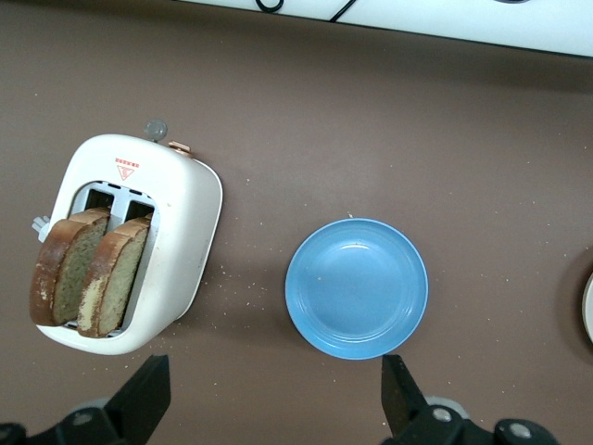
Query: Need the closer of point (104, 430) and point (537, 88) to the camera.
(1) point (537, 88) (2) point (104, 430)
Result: 2
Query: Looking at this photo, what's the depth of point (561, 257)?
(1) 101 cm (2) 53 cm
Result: 2
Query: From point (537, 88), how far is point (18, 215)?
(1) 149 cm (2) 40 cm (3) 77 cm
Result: 3
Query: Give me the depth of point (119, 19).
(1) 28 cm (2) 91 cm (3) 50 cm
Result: 3
